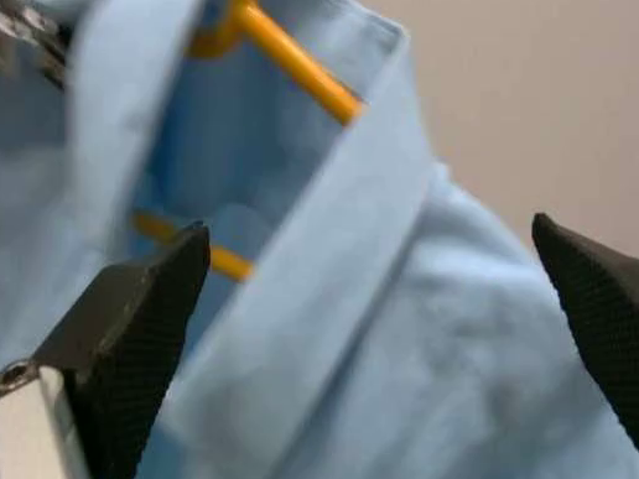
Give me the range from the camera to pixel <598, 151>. About 23.0 inches
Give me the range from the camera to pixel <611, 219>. About 23.2 inches
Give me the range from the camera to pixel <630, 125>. About 22.3 inches
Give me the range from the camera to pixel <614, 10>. About 21.8 inches
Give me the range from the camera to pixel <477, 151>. About 25.2 inches
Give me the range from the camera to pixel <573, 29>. About 22.6 inches
